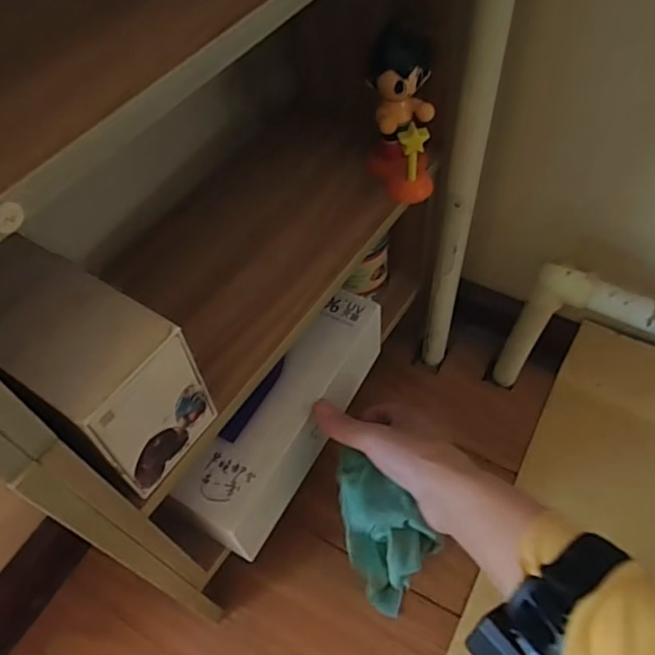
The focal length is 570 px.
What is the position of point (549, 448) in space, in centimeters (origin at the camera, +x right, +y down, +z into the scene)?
(21.7, 11.9, 56.1)

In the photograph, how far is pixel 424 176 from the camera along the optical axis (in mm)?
421

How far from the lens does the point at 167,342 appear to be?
0.26 meters

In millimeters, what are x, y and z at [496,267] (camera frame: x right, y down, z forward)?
(162, -57, 549)

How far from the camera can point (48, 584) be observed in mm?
504

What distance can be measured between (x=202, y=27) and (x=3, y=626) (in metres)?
0.50

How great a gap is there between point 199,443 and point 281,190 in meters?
0.21

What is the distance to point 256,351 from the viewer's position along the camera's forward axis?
356 mm

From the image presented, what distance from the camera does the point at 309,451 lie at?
1.470 feet

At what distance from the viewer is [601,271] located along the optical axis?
1.640 ft

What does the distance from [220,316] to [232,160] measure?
6.23 inches

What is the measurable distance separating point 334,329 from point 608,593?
25.4 centimetres

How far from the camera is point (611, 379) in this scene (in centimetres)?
56.9

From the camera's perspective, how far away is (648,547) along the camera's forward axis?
20.55 inches

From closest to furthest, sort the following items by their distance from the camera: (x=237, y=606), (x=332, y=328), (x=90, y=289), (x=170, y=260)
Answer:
(x=90, y=289) < (x=170, y=260) < (x=332, y=328) < (x=237, y=606)

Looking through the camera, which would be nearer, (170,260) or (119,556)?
(119,556)

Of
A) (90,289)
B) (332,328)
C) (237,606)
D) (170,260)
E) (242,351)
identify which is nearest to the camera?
(90,289)

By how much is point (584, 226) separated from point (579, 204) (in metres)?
0.02

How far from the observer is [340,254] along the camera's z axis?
39.3 centimetres

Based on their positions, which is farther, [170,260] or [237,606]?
[237,606]

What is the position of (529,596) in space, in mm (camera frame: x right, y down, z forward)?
(100, 134, 285)

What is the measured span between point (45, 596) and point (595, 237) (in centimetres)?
57.1

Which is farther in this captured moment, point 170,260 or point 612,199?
point 612,199
